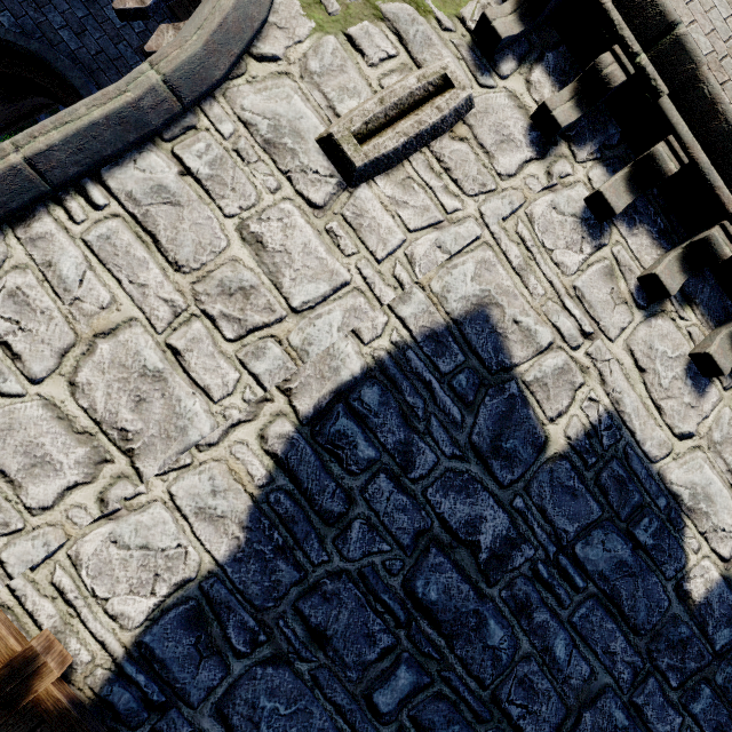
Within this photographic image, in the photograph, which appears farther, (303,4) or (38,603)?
(303,4)

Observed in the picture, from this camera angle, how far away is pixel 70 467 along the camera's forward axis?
2854 millimetres

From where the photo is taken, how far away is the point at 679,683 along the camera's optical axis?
12.2ft

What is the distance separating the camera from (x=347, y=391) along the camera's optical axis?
3.28m

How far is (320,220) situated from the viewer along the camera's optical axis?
10.8 ft

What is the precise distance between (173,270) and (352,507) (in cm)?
254

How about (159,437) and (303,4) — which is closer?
(159,437)

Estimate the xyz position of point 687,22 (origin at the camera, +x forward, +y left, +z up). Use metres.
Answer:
(3.46, -3.05, 3.25)

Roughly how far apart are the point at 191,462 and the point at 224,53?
3.44 meters

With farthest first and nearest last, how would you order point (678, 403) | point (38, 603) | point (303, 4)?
point (678, 403)
point (303, 4)
point (38, 603)

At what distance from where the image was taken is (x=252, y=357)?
3.12 m

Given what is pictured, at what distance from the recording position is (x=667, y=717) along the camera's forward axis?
3.67 metres

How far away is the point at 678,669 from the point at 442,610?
8.73 feet

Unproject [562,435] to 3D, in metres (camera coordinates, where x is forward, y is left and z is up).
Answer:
(3.62, -1.94, -0.68)

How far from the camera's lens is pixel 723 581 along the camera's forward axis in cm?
386

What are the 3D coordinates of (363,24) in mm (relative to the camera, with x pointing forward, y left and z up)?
(3441, 27, 3210)

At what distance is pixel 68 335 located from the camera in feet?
9.50

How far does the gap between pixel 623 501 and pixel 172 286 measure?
4.73 m

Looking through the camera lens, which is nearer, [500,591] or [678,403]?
[500,591]

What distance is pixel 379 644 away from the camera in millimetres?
3223

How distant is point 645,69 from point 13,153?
214 inches

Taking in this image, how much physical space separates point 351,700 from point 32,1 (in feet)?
31.7

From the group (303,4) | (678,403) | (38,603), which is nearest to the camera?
(38,603)
